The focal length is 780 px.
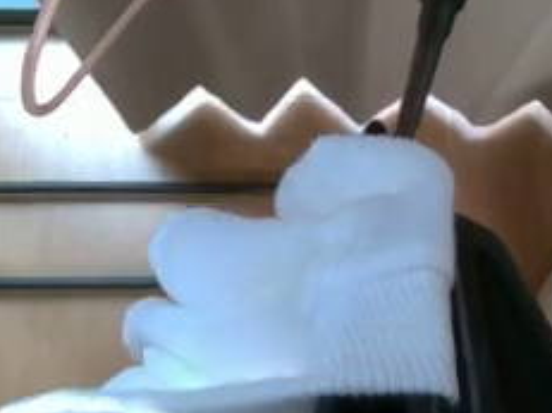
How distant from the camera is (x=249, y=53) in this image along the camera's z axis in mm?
1155

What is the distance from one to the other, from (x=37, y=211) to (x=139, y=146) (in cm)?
20.0

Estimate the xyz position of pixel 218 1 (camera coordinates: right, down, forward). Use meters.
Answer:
(-0.068, -0.258, 1.009)

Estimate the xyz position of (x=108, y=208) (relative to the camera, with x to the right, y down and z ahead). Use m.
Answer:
(-0.273, 0.006, 1.329)

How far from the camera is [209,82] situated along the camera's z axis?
4.068 feet

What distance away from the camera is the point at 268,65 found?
1205mm

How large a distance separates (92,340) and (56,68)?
472 mm

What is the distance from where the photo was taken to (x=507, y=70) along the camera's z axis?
41.99 inches

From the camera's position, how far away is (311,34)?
3.714ft

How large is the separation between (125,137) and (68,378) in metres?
0.412

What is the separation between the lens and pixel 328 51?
1.132m

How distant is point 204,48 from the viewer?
1.140 metres

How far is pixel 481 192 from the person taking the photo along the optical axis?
1.301 metres

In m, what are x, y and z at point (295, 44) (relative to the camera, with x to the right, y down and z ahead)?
(0.033, -0.240, 1.172)

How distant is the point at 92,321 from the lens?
1279mm
